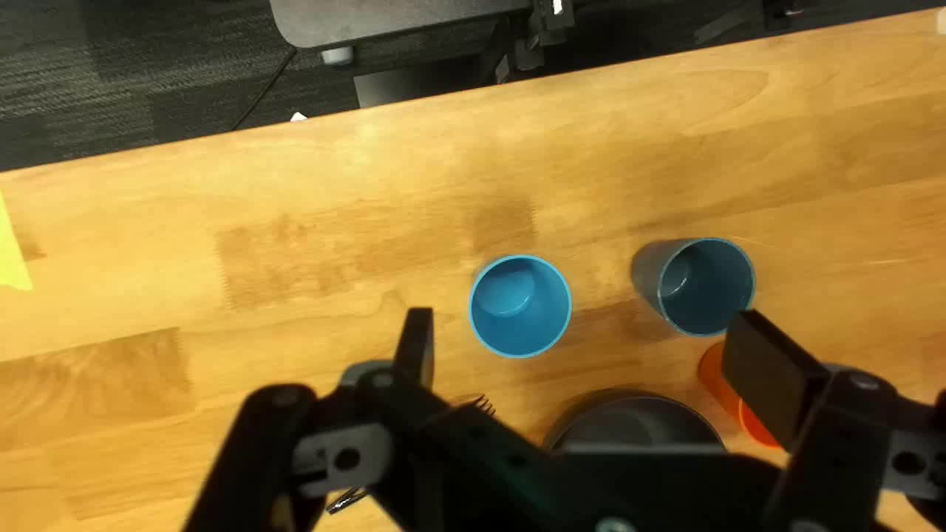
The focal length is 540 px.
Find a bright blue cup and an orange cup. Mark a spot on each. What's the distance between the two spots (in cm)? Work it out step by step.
Bright blue cup: at (520, 296), depth ≈ 48.5 cm
Orange cup: at (707, 377), depth ≈ 49.7 cm
Gap in the image plane ≈ 18.8 cm
Depth gap = 49.7 − 48.5 = 1.2 cm
Total distance = √(gap in the image plane² + depth gap²) = √(18.8² + 1.2²) = 18.8 cm
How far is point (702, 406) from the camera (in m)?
0.52
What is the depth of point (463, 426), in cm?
9.2
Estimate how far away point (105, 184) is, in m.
0.44
